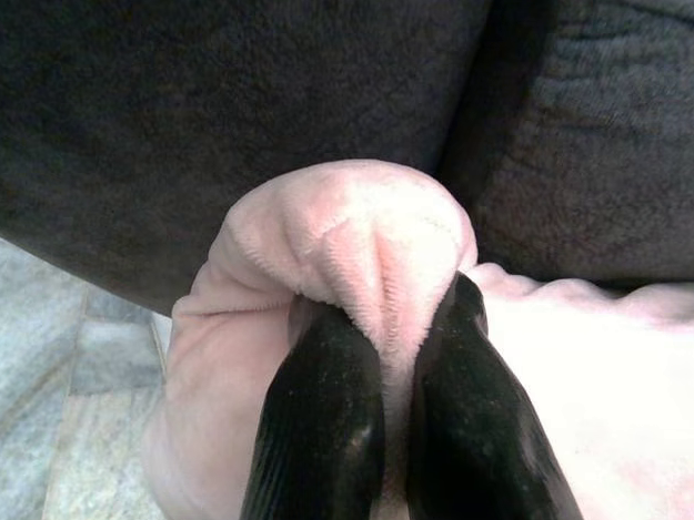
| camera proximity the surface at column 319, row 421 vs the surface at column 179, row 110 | the surface at column 319, row 421 |
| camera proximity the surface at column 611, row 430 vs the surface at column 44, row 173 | the surface at column 611, row 430 |
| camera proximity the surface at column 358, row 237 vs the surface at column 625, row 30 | the surface at column 358, row 237 |
